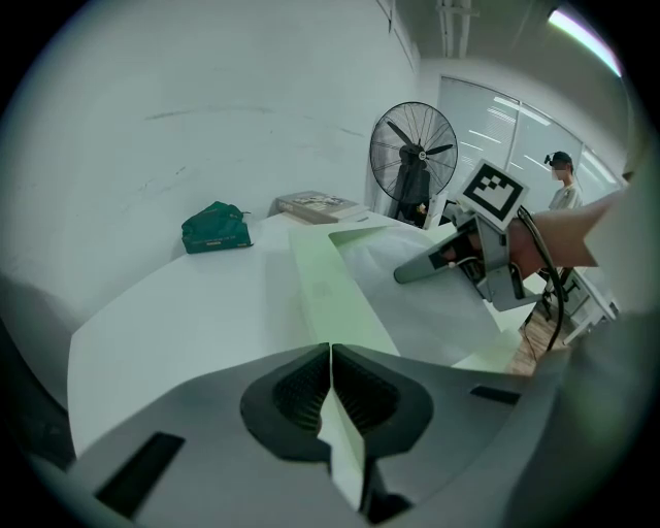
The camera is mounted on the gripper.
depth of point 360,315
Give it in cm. 14.0 cm
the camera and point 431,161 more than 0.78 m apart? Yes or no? Yes
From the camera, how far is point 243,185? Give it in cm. 39.2 cm
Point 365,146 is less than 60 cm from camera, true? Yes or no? No
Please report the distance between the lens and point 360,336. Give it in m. 0.129 m
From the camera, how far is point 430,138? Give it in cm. 89.4 cm
